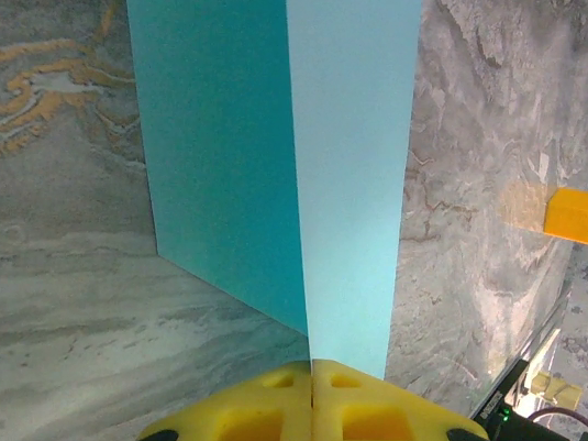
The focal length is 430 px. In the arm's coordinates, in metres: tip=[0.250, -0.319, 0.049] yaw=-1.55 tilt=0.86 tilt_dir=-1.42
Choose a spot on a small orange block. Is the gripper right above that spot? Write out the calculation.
Small orange block: pixel (577, 213)
Going straight down, the gripper lands at: (210, 325)
Error right in the picture: about 0.347 m
Error up in the picture: about -0.052 m (measured in the arm's xy plane; from this camera angle, the point appears above the landing spot)
Picture right, in the arm's axes = (cos(yaw), sin(yaw)) = (cos(-1.55), sin(-1.55)) = (0.021, -1.000)
Picture up, in the arm's axes = (-sin(yaw), cos(yaw)) = (1.000, 0.021)
Move = error right * picture right + error up * picture up = 0.347 * (0.021, -1.000) + (-0.052) * (1.000, 0.021) = (-0.045, -0.348) m
Goal = tip + move = (0.250, -0.319) + (-0.045, -0.348) = (0.205, -0.667) m
Length of the move = sqrt((-0.045)^2 + (-0.348)^2) = 0.351 m
Lined up (within 0.02 m)? 0.351 >= 0.02, so no
